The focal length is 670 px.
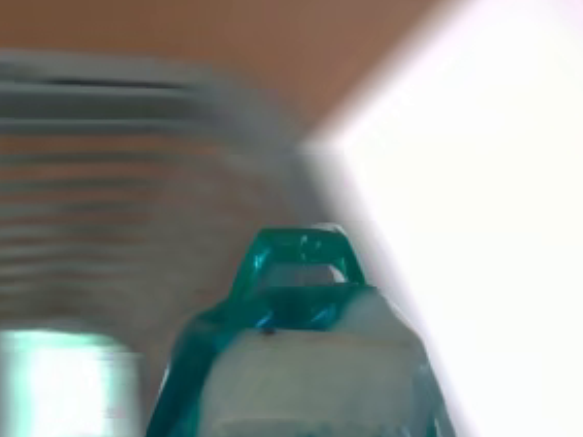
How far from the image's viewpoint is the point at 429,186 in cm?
72.8

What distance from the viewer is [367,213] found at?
79.8 cm

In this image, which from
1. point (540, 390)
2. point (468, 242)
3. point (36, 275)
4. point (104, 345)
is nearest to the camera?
point (36, 275)

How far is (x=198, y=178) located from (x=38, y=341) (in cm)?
18.7

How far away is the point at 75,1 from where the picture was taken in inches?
16.65

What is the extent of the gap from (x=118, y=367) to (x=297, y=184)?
0.688 feet

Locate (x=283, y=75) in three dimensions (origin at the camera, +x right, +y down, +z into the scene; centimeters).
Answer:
(-0.8, -12.5, 59.5)

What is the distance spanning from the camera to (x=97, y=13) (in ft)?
1.44

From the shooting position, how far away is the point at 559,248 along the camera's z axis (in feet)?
2.05

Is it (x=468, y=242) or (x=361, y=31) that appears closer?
(x=361, y=31)

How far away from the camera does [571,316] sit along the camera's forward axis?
0.62 metres

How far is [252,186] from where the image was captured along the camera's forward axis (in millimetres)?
391

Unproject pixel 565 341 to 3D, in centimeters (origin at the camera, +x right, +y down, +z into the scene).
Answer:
(25.7, 11.5, 62.4)

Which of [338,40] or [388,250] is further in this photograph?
[388,250]

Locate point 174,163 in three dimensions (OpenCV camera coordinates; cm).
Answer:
(-6.6, -3.0, 37.9)

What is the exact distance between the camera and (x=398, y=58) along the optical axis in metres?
0.66

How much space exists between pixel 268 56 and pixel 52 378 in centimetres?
30.3

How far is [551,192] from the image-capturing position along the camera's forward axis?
625mm

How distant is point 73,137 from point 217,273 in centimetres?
14.7

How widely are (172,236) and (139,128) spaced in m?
0.11

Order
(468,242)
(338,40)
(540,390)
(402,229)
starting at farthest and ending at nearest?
1. (402,229)
2. (468,242)
3. (540,390)
4. (338,40)

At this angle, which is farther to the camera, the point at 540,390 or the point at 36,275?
the point at 540,390

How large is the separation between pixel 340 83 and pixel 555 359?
0.33 m
